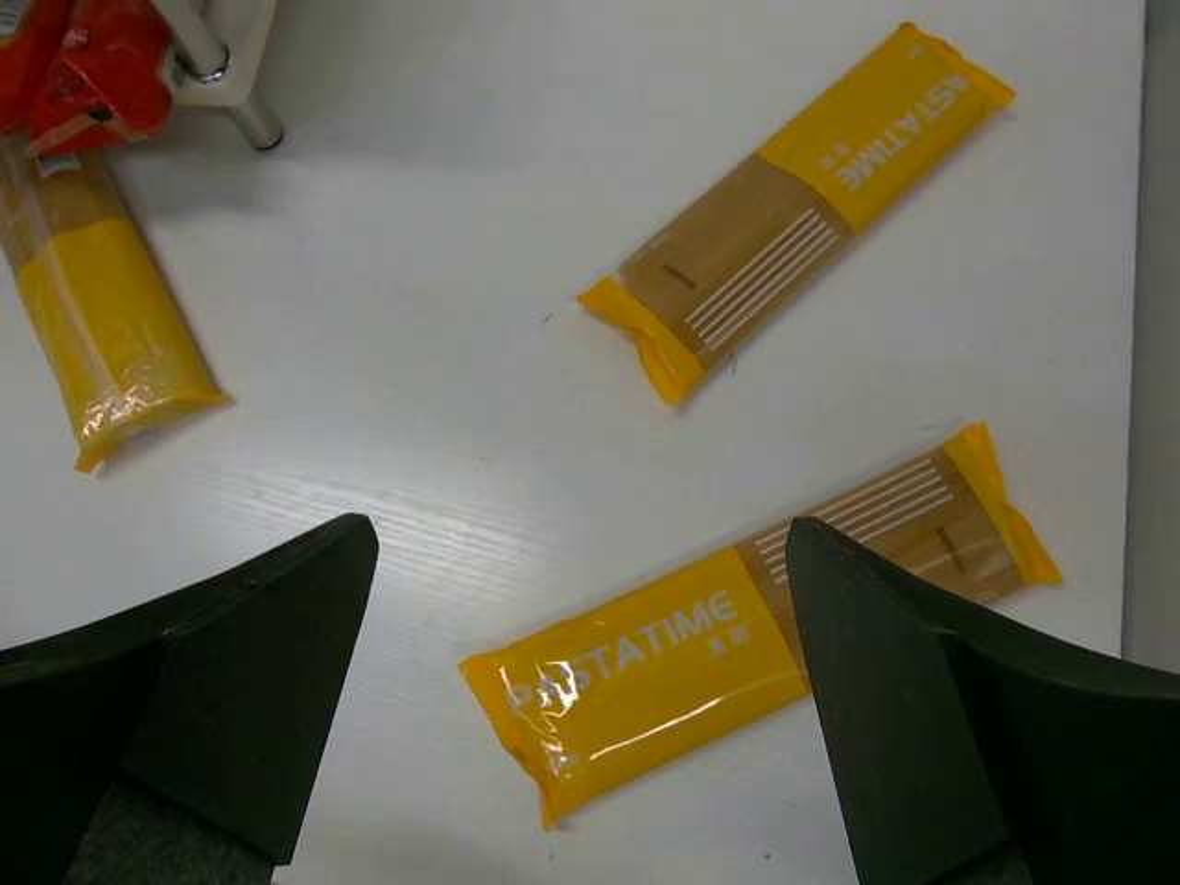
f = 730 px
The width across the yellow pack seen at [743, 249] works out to 85 mm.
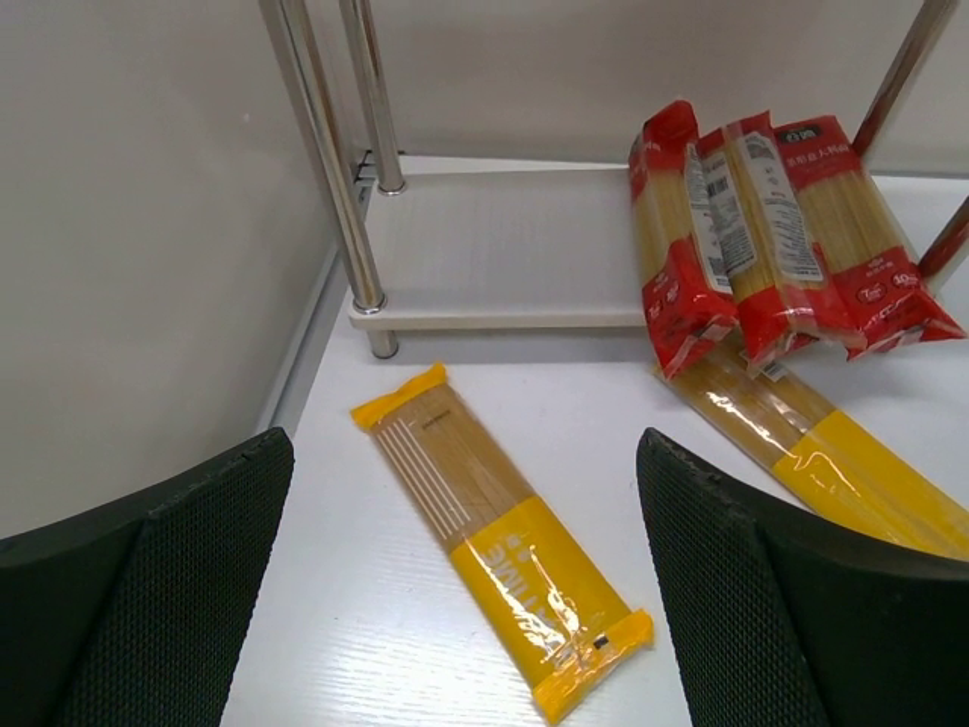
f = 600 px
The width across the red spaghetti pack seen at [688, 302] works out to 64 mm.
